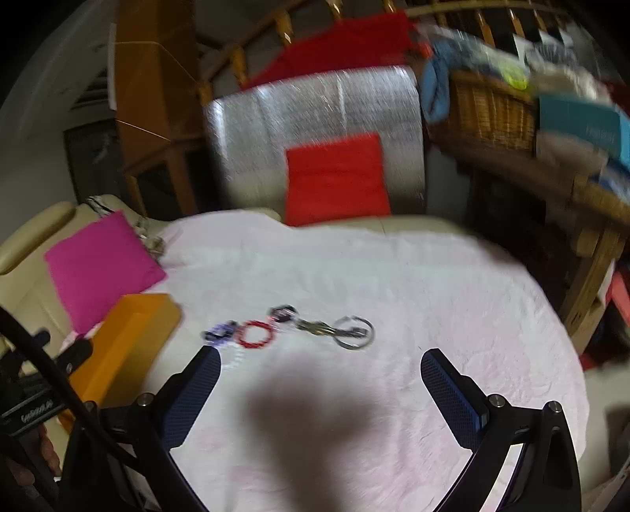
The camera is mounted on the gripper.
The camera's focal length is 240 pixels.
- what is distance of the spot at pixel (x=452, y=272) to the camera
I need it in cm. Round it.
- About 44 cm.
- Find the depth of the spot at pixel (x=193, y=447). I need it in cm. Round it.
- About 23 cm.
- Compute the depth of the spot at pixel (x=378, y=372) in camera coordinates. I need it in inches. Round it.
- About 12 in.
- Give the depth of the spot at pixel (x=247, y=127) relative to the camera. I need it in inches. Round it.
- About 37 in.
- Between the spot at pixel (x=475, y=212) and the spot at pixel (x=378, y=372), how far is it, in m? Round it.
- About 0.99 m.
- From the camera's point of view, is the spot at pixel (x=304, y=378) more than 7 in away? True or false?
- True.
